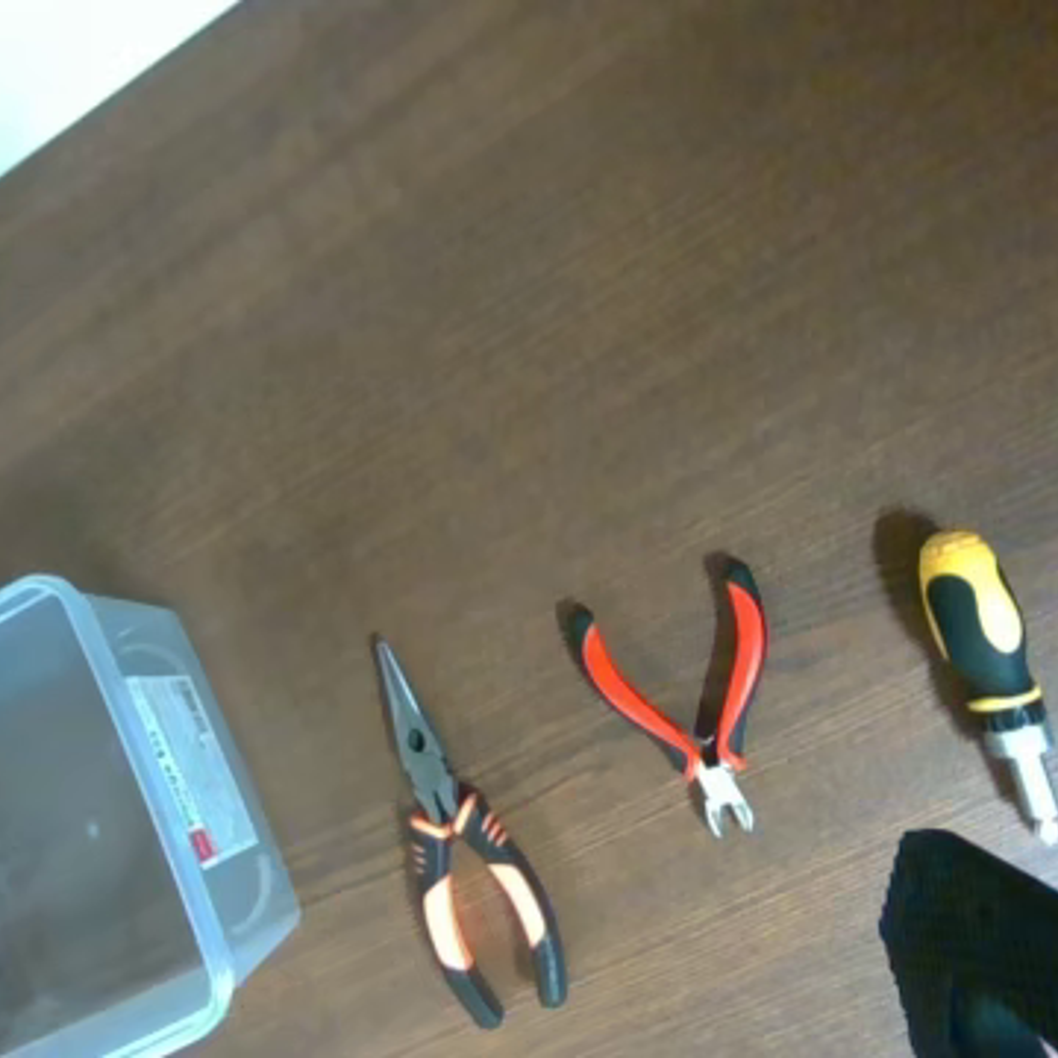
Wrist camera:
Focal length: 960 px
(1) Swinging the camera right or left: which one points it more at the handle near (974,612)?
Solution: right
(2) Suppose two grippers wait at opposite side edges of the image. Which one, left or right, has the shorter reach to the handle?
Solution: right
